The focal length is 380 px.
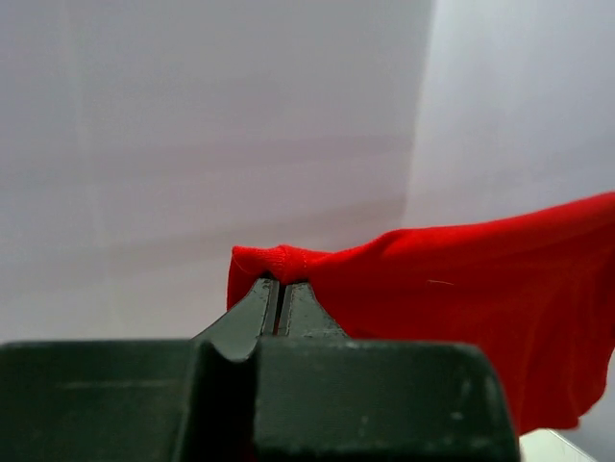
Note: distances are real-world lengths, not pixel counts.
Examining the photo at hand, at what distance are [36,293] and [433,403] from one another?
2.656 ft

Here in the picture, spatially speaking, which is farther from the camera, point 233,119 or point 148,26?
point 233,119

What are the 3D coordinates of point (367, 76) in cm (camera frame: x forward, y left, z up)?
(91.4, -16.4, 38.4)

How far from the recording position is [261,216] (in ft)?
2.888

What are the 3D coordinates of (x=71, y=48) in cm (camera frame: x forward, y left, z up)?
(58.7, 36.0, 29.3)

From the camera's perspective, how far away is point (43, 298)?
2.239 ft

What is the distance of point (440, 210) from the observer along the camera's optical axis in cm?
103.5

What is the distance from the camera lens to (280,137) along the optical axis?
0.839 metres

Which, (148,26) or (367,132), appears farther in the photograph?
(367,132)

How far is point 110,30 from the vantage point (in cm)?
60.7

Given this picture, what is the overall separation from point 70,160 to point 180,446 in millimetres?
723

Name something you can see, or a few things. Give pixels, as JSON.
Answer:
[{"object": "t-shirt", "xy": [461, 279]}]

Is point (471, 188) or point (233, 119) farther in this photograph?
point (471, 188)

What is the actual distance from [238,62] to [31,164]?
40.8cm

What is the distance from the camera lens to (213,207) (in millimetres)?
807

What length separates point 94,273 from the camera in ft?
2.352

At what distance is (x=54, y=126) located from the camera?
60.8cm

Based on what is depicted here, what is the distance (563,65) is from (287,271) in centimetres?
86.1
